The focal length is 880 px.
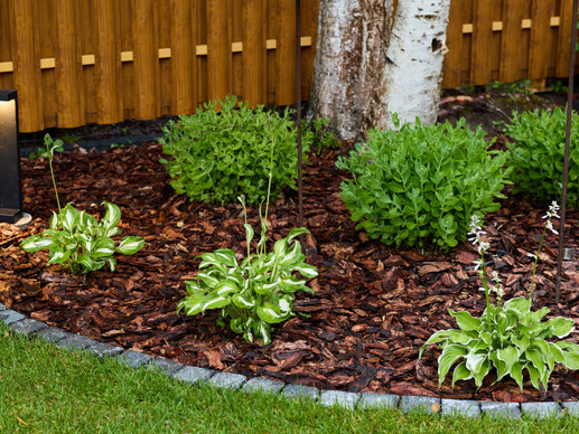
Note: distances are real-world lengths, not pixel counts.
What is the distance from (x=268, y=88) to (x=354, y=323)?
363 centimetres

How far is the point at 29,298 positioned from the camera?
4.32 metres

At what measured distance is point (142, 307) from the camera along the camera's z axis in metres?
4.27

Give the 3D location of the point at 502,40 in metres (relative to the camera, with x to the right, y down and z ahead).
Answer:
(1.95, -1.62, 8.12)

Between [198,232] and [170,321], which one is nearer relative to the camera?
[170,321]

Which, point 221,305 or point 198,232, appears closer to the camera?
point 221,305

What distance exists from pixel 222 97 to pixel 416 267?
10.1 feet

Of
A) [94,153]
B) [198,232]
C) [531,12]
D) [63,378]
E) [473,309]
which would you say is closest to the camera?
[63,378]

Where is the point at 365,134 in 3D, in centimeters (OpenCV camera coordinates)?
(55, -60, 637)

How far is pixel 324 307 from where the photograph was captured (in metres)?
4.28

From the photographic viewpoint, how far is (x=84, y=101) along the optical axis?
265 inches

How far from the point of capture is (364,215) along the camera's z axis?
15.6 ft

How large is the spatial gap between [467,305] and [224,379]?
1363 millimetres

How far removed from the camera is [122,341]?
3.94m

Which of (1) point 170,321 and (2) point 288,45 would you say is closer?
(1) point 170,321

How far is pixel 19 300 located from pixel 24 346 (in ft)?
1.75

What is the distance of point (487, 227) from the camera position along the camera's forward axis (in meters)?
5.13

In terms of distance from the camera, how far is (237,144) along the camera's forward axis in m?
5.18

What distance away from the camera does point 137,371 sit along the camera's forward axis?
3.60 metres

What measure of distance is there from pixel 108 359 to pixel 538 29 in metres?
6.00

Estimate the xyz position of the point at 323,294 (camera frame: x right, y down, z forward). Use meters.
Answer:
(0.17, 0.39, 4.42)

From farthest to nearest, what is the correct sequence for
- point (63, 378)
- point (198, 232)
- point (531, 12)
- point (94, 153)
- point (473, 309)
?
1. point (531, 12)
2. point (94, 153)
3. point (198, 232)
4. point (473, 309)
5. point (63, 378)

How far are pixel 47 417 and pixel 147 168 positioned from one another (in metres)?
3.20
